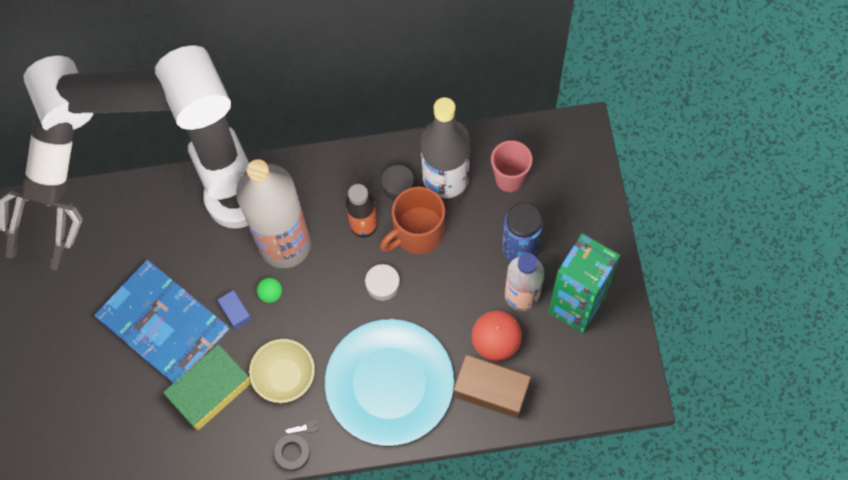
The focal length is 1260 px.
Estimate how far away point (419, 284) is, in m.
2.091
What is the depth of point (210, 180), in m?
1.961
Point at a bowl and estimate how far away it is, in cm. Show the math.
Position in the image: (281, 370)
Opposite edges: (250, 370), (313, 370)
Size in the image = 313 - 250 = 63 px
Actual size: about 10.0 cm
Depth = focal length * actual size / size in the image = 1260 * 10.0 / 63 = 200.0 cm
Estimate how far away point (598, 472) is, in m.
2.847
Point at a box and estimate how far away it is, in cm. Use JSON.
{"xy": [583, 282], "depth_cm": 186.3}
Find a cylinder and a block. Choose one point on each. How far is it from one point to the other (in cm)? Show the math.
Cylinder: pixel (382, 282), depth: about 207.0 cm
Block: pixel (234, 309), depth: about 205.9 cm
Offset across the image: about 24.4 cm
Depth offset = 207.0 - 205.9 = 1.1 cm
Straight-line distance = sqrt(offset across the image^2 + depth offset^2) = sqrt(24.4^2 + 1.1^2) = 24.4 cm
